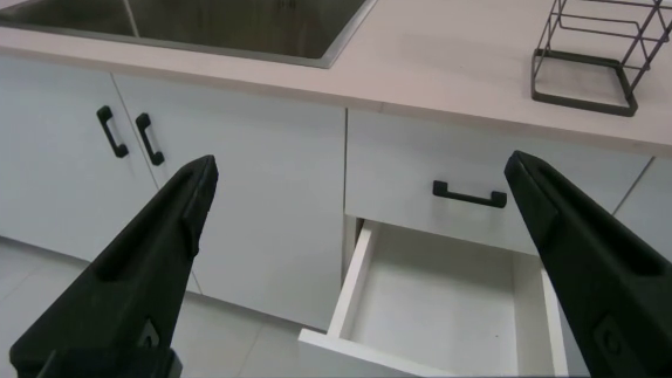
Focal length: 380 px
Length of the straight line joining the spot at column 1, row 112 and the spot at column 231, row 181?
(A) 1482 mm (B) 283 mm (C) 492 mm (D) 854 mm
(C)
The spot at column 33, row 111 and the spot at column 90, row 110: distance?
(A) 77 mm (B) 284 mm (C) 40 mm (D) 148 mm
(D)
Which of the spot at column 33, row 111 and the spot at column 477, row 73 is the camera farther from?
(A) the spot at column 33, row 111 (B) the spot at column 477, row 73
(A)
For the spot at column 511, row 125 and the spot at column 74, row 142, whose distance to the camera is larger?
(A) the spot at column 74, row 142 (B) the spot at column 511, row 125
(A)
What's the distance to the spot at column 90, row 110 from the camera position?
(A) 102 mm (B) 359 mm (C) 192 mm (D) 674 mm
(D)
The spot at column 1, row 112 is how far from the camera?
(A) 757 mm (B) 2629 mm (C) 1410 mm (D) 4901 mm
(A)
